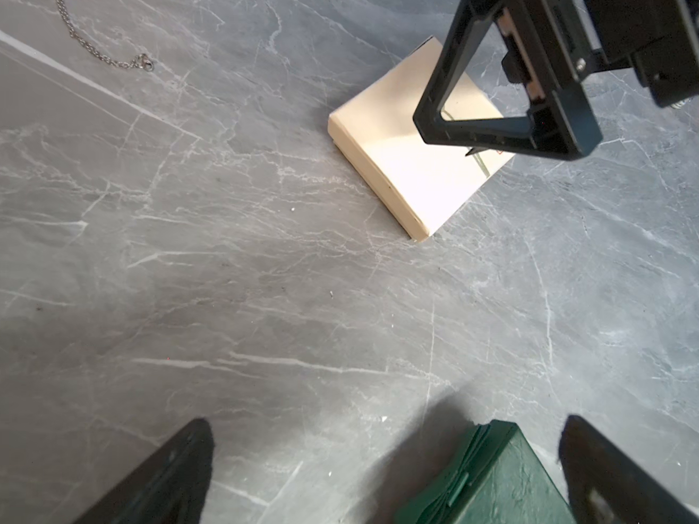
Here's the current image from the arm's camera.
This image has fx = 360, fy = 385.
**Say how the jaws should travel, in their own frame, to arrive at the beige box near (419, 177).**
1.7 centimeters to the right; 2.1 centimeters up; 13.7 centimeters forward

